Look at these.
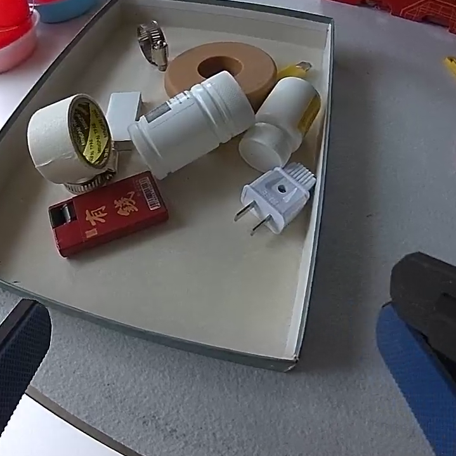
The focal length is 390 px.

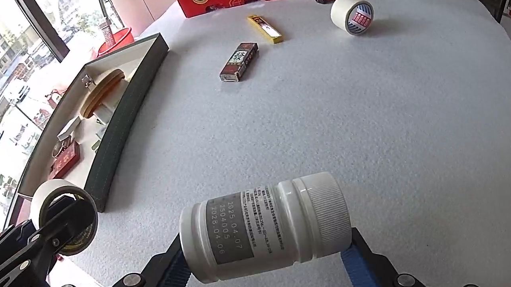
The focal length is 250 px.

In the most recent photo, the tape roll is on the right.
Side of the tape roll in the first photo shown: left.
